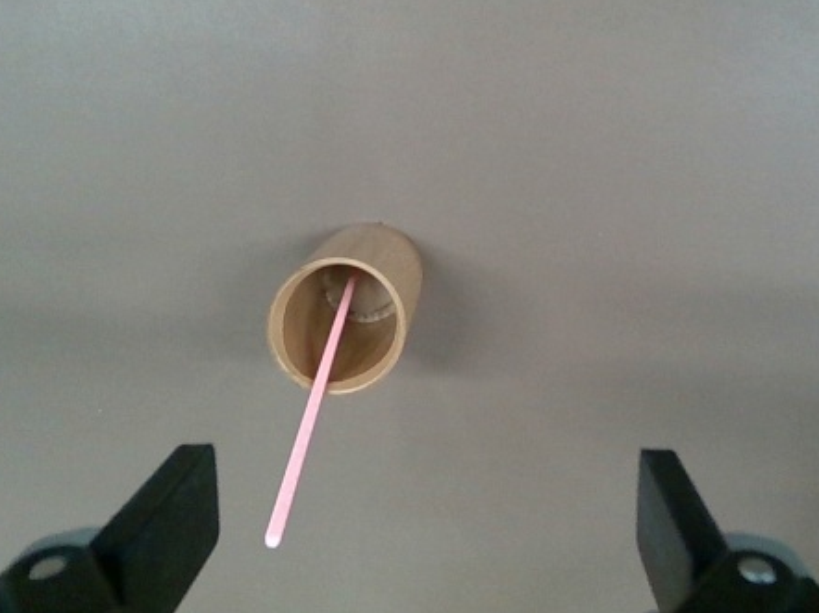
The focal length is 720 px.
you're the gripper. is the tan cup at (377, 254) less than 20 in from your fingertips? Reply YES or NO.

YES

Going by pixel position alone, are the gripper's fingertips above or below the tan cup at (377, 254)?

below

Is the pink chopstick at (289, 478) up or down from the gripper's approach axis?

down

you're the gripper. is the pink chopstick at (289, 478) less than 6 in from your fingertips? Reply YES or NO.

NO

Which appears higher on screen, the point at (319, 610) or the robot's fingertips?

the robot's fingertips

